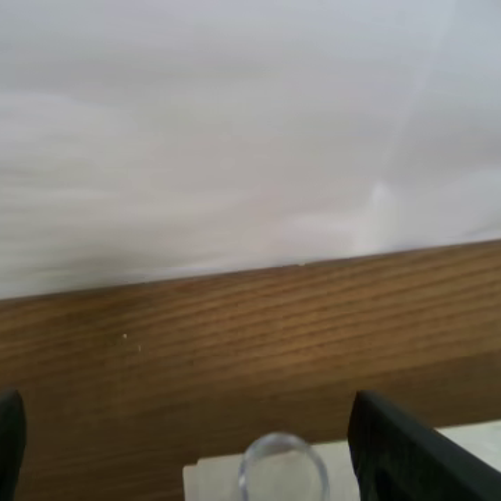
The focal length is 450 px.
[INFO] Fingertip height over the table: 125 mm.
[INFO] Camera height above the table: 220 mm.
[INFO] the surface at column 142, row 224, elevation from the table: 49 mm.
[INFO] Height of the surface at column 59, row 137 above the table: 108 mm.
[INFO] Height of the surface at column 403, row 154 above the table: 78 mm.
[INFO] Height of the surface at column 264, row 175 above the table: 74 mm.
